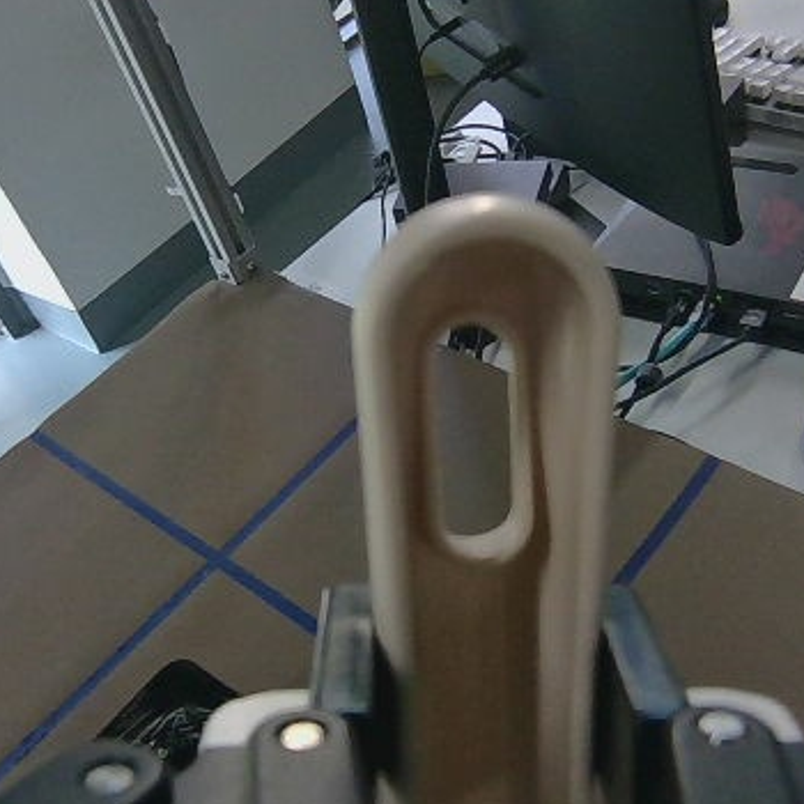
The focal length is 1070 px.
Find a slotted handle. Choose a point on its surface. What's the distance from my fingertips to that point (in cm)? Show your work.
Where the fingertips would meet: at (484, 635), depth ~ 15.9 cm
Slotted handle: at (485, 616), depth ~ 13.6 cm
Forward = object depth - fingertip depth = 13.6 - 15.9 = -2.3 cm
Right of the fingertips ~ -0.2 cm
Down from the fingertips ~ -0.8 cm
Straight-line distance = sqrt(forward**2 + right**2 + down**2) = sqrt((-2.3)**2 + (-0.2)**2 + (-0.8)**2) = 2.4 cm
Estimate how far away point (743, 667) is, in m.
0.576
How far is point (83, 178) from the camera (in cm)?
207.2
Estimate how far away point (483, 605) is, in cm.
13.6
